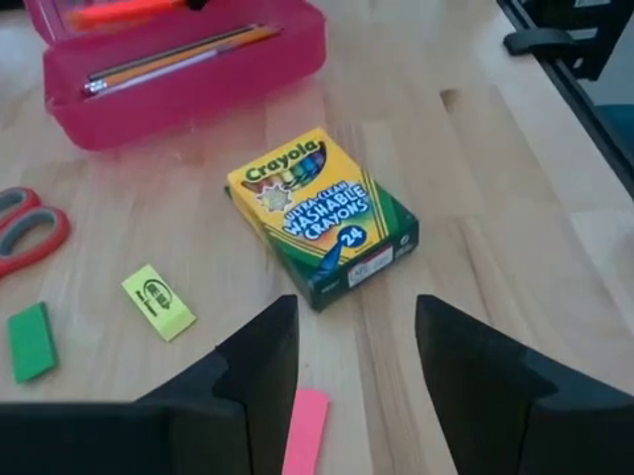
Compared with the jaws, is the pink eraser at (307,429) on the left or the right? left
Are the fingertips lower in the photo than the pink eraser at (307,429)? no
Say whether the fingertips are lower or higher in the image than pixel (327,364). higher
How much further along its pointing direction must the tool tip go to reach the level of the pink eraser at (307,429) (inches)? approx. 2.2 in
